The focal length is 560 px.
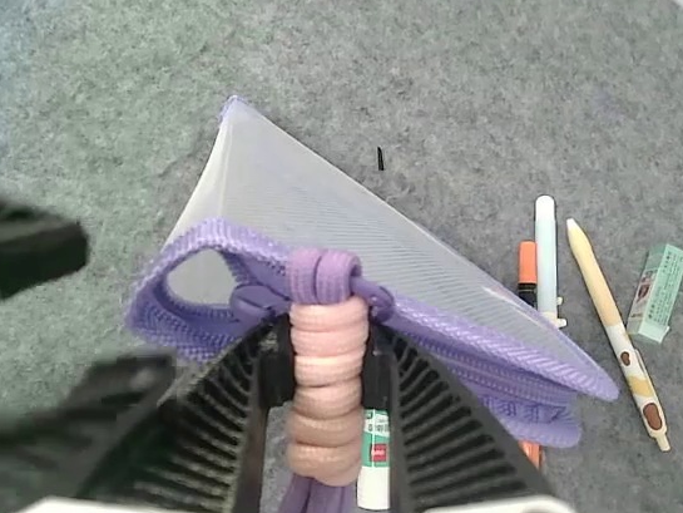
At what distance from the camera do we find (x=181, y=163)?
1.049 ft

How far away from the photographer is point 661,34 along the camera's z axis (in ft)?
1.198

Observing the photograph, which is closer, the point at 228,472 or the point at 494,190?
the point at 228,472

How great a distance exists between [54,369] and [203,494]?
0.815ft

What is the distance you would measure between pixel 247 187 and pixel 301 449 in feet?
0.667

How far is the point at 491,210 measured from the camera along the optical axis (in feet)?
1.100

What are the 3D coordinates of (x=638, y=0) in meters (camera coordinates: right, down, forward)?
(0.198, -0.171, 0.367)

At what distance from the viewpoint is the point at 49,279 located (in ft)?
0.372

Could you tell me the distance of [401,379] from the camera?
117 mm

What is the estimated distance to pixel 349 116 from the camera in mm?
334

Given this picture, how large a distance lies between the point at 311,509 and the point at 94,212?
235 millimetres

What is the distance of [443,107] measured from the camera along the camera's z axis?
1.121 ft

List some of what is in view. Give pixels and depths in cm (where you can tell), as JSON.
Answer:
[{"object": "yellow pencil", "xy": [614, 322], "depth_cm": 32.6}, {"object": "white pen", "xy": [545, 252], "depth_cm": 33.0}, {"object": "glue stick", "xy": [376, 448], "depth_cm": 30.6}, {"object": "green eraser", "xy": [658, 292], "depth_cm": 32.5}, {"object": "purple mesh pouch", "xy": [333, 213]}, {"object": "orange pen", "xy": [526, 269], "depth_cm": 32.8}]

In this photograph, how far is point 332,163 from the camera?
0.329 m

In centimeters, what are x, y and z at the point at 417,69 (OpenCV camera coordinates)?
(4.7, -11.5, 34.3)

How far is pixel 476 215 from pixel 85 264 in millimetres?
255

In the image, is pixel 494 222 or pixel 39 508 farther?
pixel 494 222

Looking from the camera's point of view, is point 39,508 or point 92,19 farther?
point 92,19
